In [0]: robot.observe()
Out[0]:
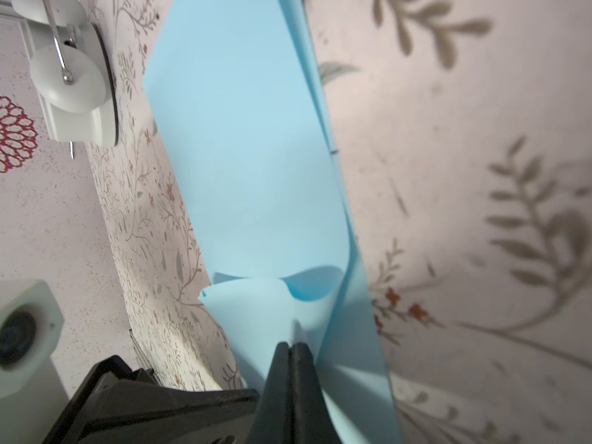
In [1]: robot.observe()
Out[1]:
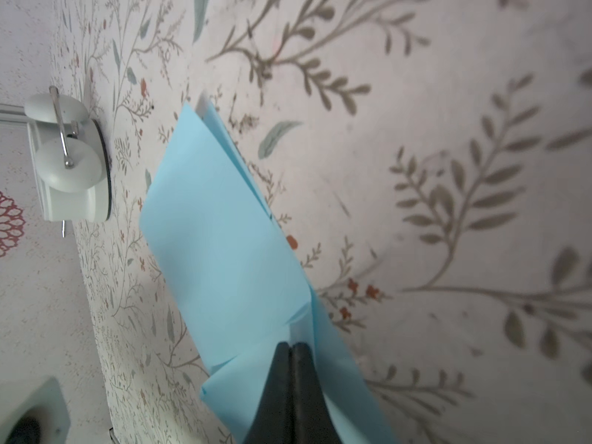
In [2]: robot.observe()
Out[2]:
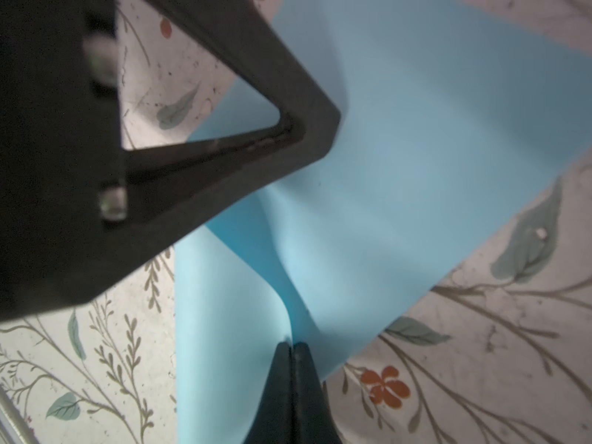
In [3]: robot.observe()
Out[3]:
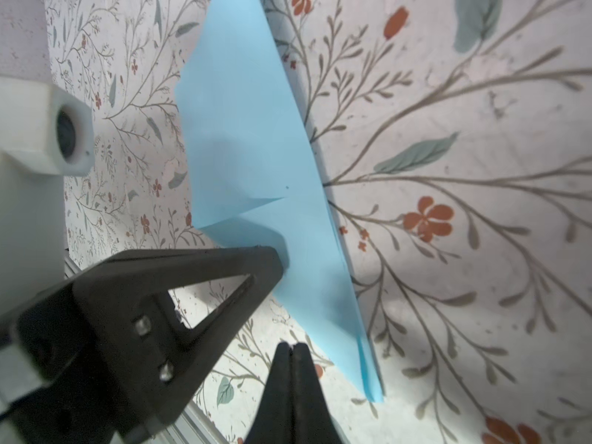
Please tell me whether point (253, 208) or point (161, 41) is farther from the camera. point (161, 41)
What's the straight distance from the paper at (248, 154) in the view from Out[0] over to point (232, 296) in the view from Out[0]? 7.1 centimeters
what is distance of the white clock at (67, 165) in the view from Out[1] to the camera 22.8 centimeters
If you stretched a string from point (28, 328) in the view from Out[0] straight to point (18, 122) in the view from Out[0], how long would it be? 70.8 centimeters
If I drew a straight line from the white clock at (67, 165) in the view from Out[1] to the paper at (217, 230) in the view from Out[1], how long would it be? 20.6 centimeters
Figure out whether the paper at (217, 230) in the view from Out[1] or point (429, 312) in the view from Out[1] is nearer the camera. point (429, 312) in the view from Out[1]
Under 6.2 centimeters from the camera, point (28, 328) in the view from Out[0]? no
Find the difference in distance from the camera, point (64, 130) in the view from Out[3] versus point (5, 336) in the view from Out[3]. 3.7 centimeters
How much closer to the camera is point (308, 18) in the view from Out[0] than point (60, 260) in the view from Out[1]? 53.1 centimeters
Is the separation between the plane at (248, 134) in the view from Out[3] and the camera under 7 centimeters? no
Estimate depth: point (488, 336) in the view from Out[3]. 8.2 centimeters
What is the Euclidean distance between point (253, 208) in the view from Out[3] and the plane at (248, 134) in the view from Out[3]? 3.9 centimeters
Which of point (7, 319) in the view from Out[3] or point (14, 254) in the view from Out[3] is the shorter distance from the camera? point (7, 319) in the view from Out[3]
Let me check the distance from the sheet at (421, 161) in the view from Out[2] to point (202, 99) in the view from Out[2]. 8.9 centimeters
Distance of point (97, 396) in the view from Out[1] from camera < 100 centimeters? yes
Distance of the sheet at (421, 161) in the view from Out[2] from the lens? 8.0 centimeters
